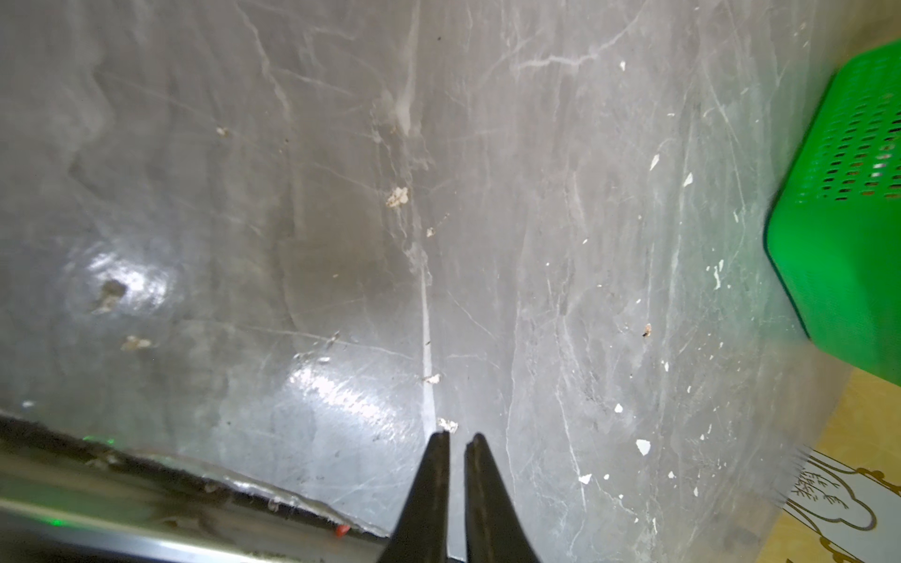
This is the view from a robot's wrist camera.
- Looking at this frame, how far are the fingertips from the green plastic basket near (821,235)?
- The Euclidean distance from the gripper fingertips to the green plastic basket is 14 inches.
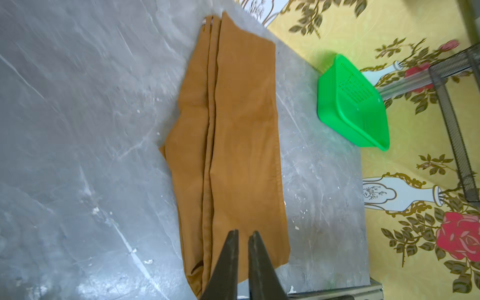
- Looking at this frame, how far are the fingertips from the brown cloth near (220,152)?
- The Euclidean distance from the gripper fingertips to the brown cloth is 10 inches.
